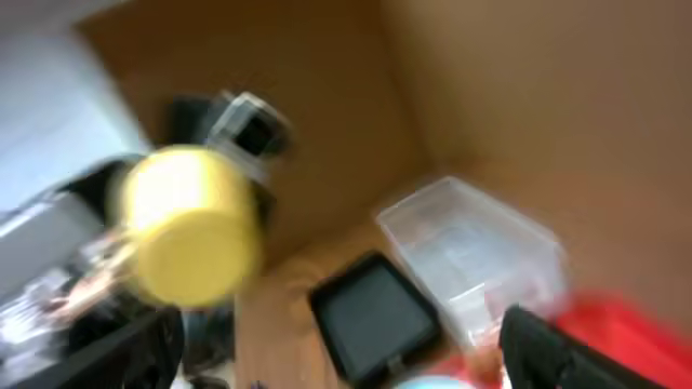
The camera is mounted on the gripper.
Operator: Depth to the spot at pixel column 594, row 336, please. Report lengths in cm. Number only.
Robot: 43.2
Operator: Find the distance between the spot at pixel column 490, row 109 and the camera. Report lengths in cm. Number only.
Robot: 80.1
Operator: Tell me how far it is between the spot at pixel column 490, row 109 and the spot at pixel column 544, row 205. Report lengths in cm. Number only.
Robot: 25.8
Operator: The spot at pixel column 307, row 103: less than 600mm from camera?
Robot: No
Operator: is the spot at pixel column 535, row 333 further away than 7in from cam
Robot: No
